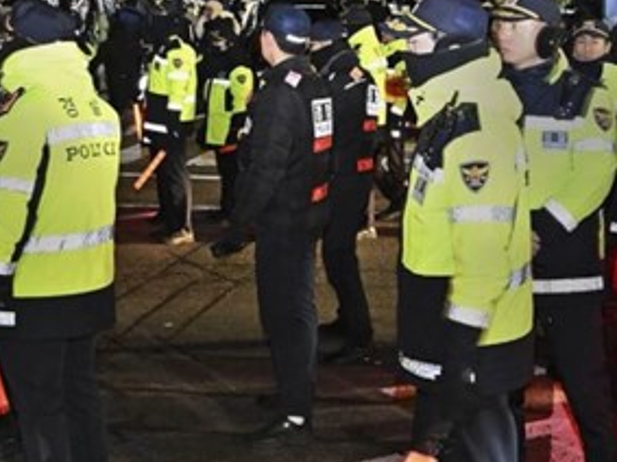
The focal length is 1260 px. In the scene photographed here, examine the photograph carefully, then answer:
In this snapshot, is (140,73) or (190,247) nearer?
(190,247)

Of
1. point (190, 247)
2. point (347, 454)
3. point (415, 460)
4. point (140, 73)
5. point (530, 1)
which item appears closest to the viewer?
point (415, 460)

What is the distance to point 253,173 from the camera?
626 centimetres

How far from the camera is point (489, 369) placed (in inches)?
169

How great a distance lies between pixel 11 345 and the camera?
4.98 meters

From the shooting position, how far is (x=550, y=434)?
256 inches

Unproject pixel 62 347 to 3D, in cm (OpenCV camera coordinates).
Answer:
(-94, 44, 504)

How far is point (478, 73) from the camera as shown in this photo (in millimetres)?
4187

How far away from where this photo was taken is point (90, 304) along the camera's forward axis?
504cm

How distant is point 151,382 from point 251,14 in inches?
539

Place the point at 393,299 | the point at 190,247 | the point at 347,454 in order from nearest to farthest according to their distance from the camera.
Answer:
the point at 347,454, the point at 393,299, the point at 190,247

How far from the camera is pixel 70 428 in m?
5.28

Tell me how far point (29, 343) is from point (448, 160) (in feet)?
6.10

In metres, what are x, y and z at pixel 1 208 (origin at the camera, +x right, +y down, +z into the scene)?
(-1.13, -0.09, 4.79)

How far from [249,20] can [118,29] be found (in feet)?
12.9

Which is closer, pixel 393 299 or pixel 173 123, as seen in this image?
pixel 393 299

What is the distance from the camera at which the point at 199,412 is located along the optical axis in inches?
272

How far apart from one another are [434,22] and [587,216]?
131cm

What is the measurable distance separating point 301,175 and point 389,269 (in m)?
3.67

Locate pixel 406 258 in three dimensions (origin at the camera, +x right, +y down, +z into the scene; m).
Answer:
(0.34, 0.09, 4.35)

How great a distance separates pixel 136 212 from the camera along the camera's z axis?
12275mm

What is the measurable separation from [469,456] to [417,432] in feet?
0.66

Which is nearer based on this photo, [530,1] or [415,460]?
[415,460]
